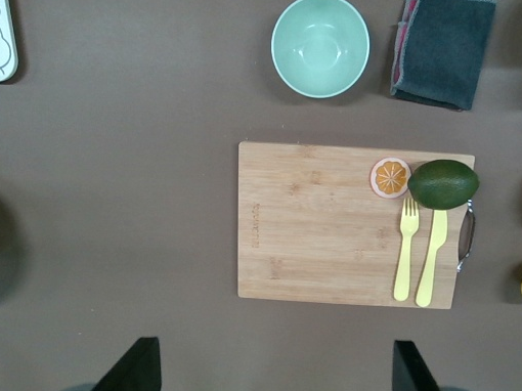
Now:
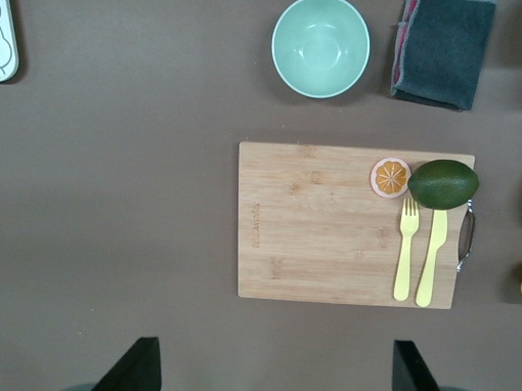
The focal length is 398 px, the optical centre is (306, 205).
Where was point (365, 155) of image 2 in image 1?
[365, 155]
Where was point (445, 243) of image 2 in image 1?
[445, 243]
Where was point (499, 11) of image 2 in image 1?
[499, 11]
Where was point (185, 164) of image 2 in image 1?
[185, 164]
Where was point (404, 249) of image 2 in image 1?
[404, 249]
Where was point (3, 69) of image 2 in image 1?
[2, 69]
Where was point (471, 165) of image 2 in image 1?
[471, 165]
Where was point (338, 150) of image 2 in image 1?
[337, 150]
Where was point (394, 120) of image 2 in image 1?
[394, 120]
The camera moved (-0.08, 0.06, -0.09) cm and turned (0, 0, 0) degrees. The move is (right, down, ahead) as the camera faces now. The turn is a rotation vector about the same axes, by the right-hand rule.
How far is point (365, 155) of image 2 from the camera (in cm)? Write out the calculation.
Match in image 1: (365, 155)
Lens distortion: small
Without the rotation = (365, 155) rotated by (0, 0, 0) degrees = (365, 155)
Parallax in x = 365 − 365 = 0 px, too small to triangulate
Depth ≈ 55.0 cm
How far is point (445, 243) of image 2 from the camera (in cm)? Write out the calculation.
Match in image 1: (445, 243)
Lens distortion: small
Without the rotation = (445, 243) rotated by (0, 0, 0) degrees = (445, 243)
Parallax in x = 445 − 445 = 0 px, too small to triangulate
Depth ≈ 57.5 cm
